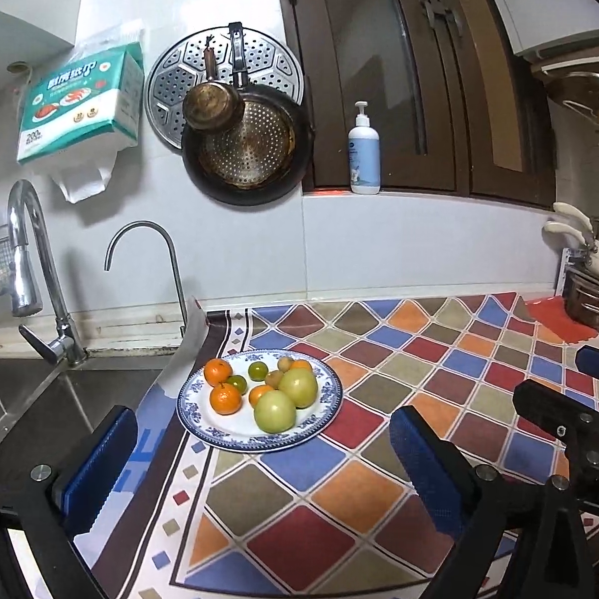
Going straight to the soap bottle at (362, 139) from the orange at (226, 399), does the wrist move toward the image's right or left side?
right
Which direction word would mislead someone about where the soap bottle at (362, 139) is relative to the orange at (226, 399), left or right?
left
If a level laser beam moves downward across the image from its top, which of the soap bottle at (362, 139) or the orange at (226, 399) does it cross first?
the soap bottle
